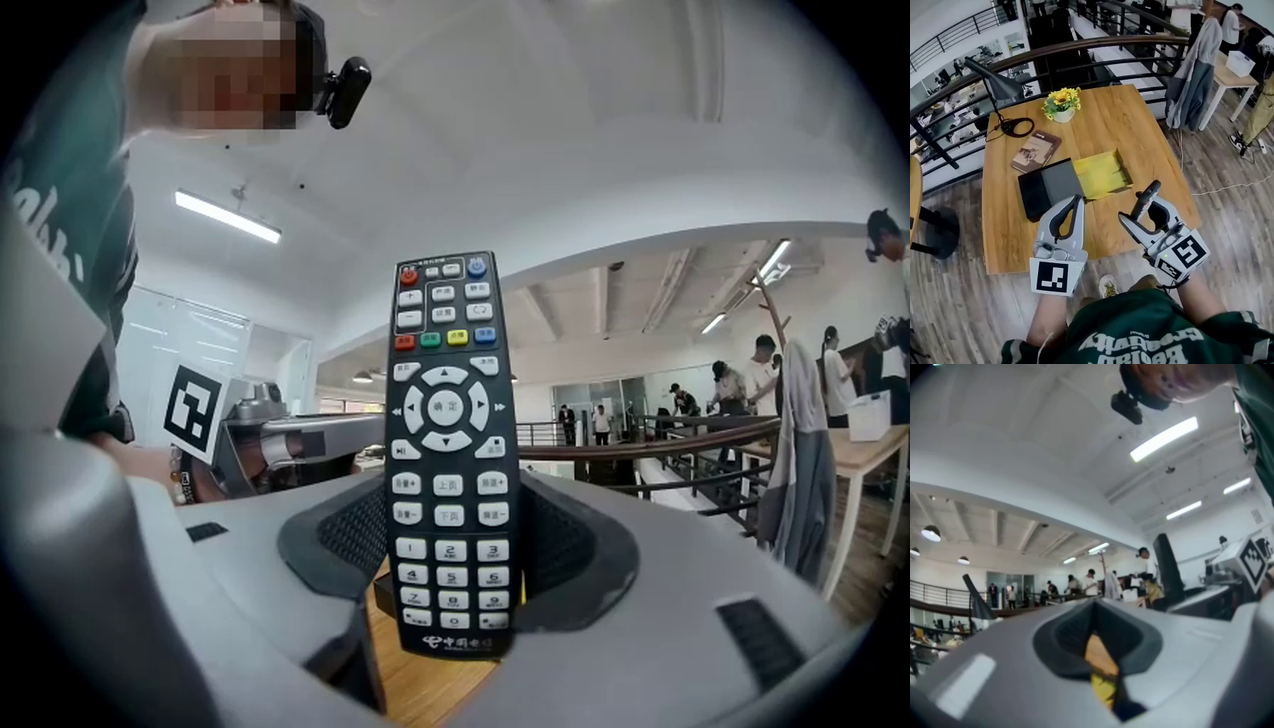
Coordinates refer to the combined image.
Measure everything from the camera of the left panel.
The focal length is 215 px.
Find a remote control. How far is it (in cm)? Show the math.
Location: (446, 456)
Opposite edges: (385, 456), (518, 456)
Size in pixels = 518 - 385 = 133 px
Physical size ≈ 5.8 cm
Depth = focal length · physical size / size in pixels = 215 · 5.8 / 133 = 9.4 cm
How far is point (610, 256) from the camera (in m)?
1.147
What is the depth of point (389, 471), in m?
0.087
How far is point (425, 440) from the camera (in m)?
0.090
